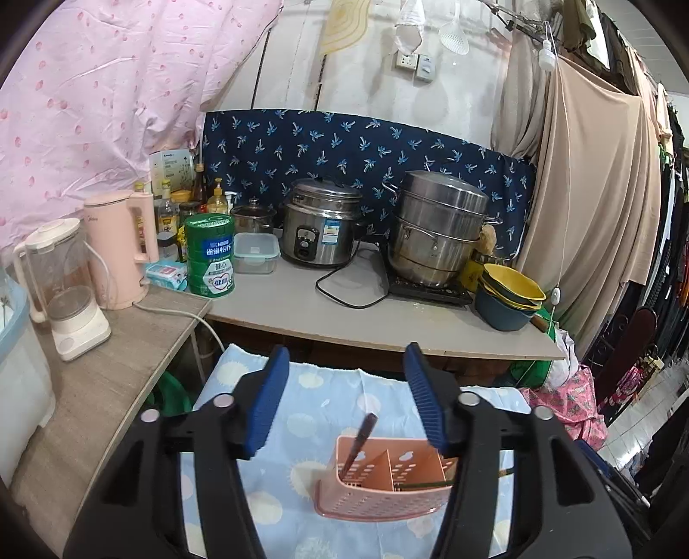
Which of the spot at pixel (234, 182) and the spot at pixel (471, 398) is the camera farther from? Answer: The spot at pixel (234, 182).
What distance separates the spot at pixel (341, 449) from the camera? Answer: 23.1 cm.
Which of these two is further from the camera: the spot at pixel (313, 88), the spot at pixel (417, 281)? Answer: The spot at pixel (313, 88).
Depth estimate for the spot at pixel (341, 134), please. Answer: 88.7 cm.
